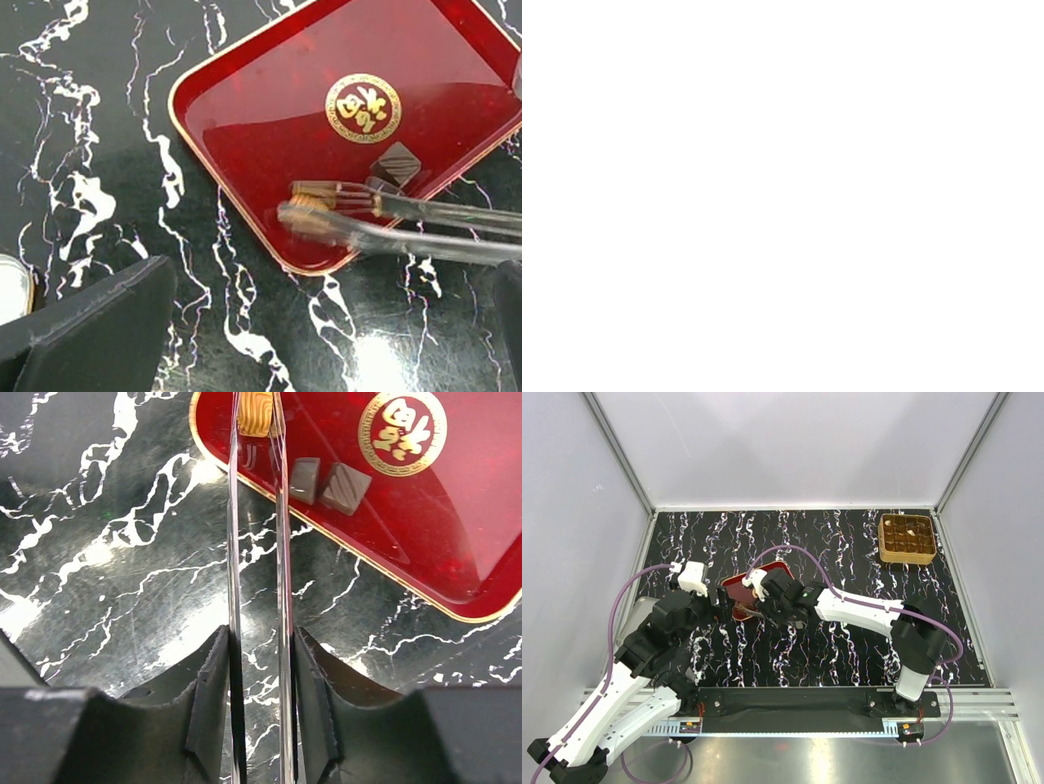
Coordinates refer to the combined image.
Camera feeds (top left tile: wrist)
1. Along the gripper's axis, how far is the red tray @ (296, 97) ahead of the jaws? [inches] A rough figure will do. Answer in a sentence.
In the gripper's forward direction, the gap from the tips to the red tray @ (296, 97) measures 9 in.
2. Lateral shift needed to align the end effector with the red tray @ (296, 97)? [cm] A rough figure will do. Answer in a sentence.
In the left-right direction, the red tray @ (296, 97) is displaced from the claw by 3 cm left.
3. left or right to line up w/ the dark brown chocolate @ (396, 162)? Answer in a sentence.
Relative to the end effector, the dark brown chocolate @ (396, 162) falls on the right.
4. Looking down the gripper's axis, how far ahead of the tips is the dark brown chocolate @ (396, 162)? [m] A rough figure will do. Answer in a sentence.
Only counting the approach direction, the dark brown chocolate @ (396, 162) is forward of the fingertip plane by 0.19 m.
